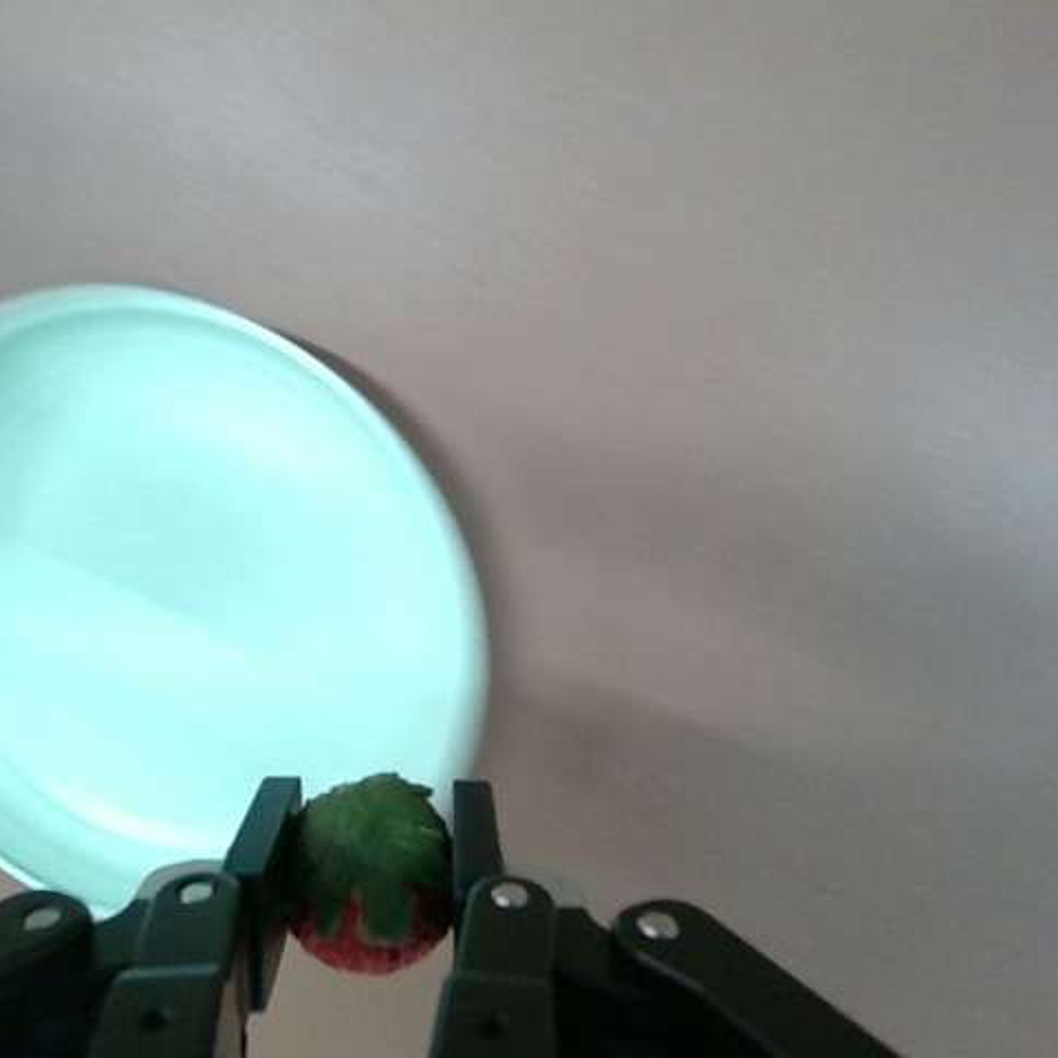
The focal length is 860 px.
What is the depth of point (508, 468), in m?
0.248
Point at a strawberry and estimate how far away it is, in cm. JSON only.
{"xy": [371, 882], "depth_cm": 13.6}
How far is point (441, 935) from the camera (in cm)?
14.1
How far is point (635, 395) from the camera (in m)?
0.238
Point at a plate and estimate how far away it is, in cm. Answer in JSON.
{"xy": [47, 554], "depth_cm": 27.4}
